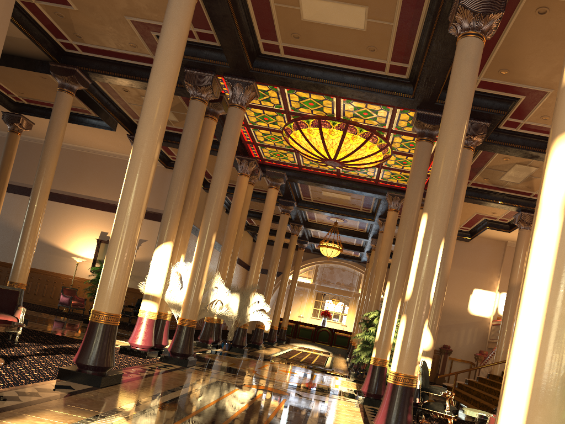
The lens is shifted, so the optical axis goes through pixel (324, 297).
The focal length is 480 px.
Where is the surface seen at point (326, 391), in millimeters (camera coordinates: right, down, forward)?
(154, 1960, 9988)

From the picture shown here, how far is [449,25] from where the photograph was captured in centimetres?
662

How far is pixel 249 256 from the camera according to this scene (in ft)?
102

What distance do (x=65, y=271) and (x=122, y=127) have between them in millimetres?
6967

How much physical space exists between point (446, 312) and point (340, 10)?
14.4m

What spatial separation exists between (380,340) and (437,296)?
1.40m

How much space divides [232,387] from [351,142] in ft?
22.3

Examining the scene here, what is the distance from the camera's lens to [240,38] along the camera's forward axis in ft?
27.5

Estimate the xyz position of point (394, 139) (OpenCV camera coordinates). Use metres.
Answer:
(1.79, -3.91, 11.86)

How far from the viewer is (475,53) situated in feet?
20.3

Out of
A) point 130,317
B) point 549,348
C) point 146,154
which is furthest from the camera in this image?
point 130,317

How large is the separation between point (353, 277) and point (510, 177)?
743 inches

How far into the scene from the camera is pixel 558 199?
1995 millimetres

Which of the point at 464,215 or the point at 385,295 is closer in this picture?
the point at 385,295

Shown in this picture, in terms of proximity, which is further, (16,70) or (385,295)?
(16,70)

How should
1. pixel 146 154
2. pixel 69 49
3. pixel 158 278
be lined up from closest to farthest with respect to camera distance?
pixel 146 154 < pixel 158 278 < pixel 69 49

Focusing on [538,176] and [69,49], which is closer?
[69,49]

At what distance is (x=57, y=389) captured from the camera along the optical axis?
545 centimetres

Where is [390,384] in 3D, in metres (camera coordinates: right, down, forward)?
(0.90, 1.09, 5.99)

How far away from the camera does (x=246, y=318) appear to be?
48.4 feet

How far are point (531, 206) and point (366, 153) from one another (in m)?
5.53

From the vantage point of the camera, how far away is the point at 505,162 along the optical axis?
39.1 feet

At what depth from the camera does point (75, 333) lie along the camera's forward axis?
1125cm
